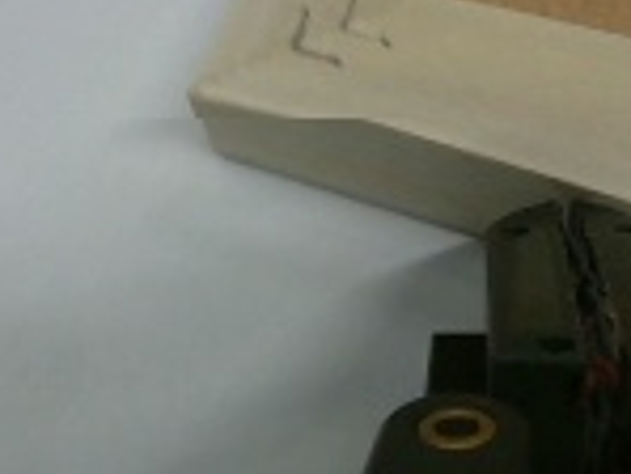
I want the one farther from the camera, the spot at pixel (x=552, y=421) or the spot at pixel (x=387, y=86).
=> the spot at pixel (x=387, y=86)
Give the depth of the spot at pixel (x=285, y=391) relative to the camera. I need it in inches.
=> about 6.1 in
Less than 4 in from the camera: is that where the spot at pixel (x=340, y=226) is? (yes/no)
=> no
